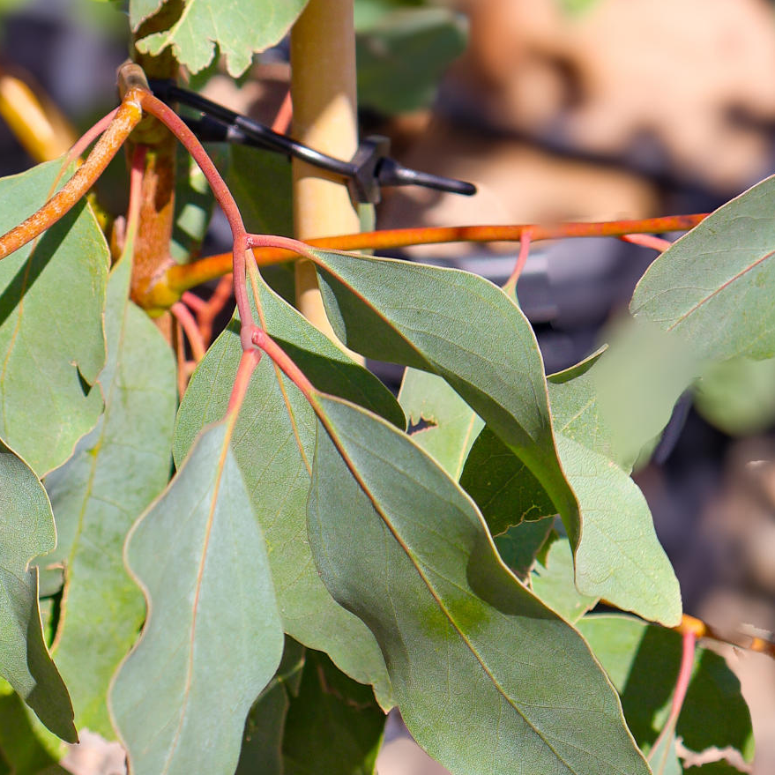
the plant stem located at x=416, y=238 z distance from camera: 30 cm
the black cable tie located at x=263, y=137 range from camera: 33 cm
relative depth pixel x=305, y=767 wrt pixel x=604, y=398: 5 cm
pixel x=92, y=298 depth (from camera): 30 cm
